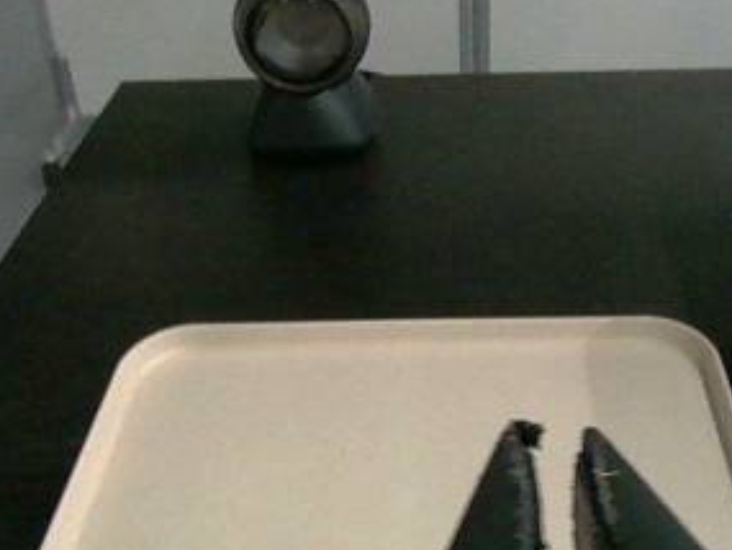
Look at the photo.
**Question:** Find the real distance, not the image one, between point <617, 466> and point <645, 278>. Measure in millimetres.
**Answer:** 512 millimetres

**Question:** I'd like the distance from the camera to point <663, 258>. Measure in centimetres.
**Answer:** 59.8 centimetres

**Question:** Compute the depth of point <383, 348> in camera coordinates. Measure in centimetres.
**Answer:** 54.9 centimetres

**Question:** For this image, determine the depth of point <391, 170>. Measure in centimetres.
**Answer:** 70.4 centimetres

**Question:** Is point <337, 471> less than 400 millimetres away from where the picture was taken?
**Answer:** no

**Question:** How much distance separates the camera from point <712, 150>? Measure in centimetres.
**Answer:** 69.8 centimetres

